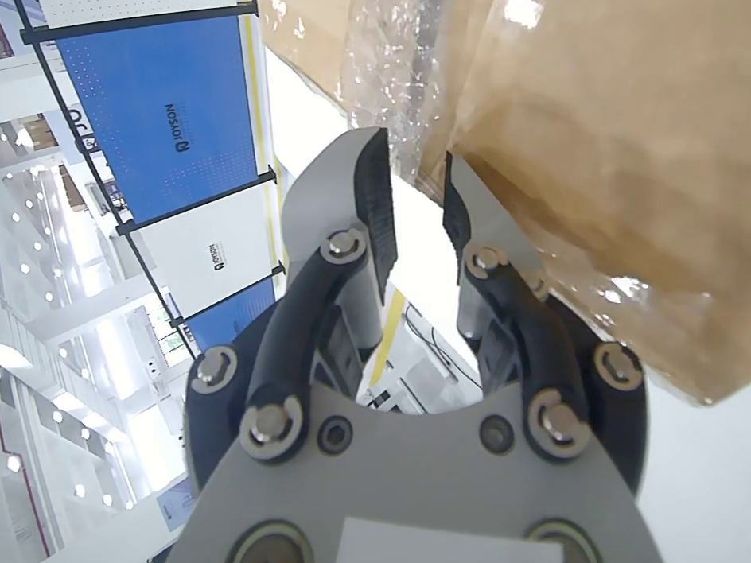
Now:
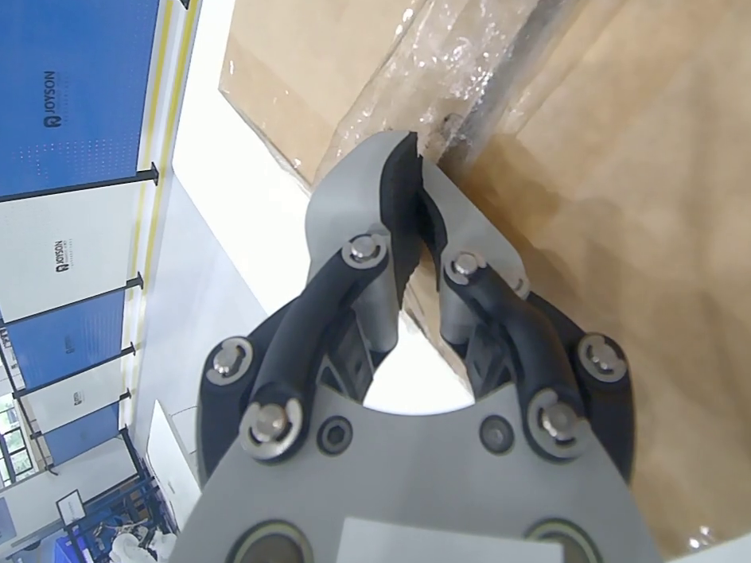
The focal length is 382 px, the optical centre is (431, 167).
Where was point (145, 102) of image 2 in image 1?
[250, 113]
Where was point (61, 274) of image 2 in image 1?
[219, 272]
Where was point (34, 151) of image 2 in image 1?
[174, 174]
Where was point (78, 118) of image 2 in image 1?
[201, 139]
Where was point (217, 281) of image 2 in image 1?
hidden
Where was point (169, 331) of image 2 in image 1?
hidden
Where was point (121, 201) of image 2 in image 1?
[251, 203]
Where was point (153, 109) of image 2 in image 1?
[257, 118]
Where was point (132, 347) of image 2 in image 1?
hidden
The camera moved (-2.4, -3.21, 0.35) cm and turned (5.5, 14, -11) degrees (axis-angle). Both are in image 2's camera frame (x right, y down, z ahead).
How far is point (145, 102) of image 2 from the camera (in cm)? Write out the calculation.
Match in image 1: (250, 113)
Lens distortion: too large to triangulate
Estimated depth: about 248.2 cm
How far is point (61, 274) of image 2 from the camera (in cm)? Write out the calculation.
Match in image 1: (219, 272)
Lens distortion: too large to triangulate
Estimated depth: about 281.7 cm
